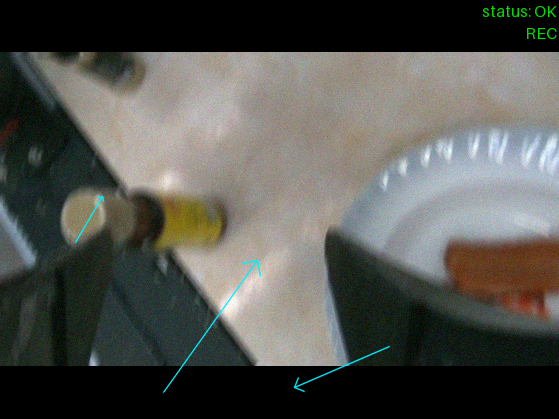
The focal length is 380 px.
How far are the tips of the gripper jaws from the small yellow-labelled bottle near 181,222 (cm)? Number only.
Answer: 10.2
